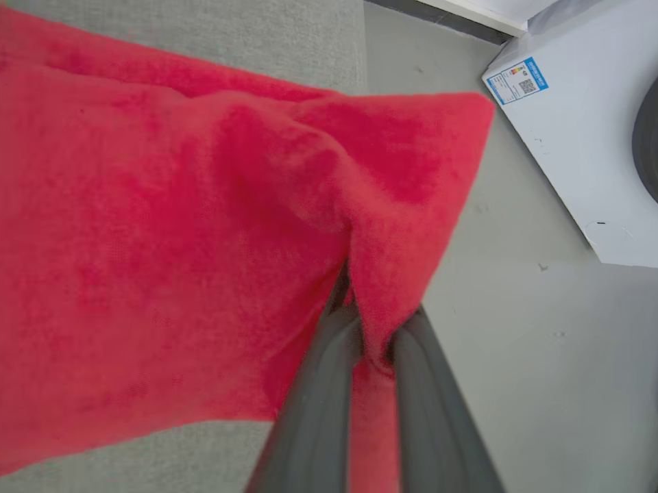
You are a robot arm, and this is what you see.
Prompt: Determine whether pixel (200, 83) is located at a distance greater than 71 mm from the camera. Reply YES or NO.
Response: YES

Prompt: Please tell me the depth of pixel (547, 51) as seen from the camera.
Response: 674 mm

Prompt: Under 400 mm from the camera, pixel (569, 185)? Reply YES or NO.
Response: NO

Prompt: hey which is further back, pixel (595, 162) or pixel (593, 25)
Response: pixel (595, 162)

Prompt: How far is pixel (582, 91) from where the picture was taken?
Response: 671 mm

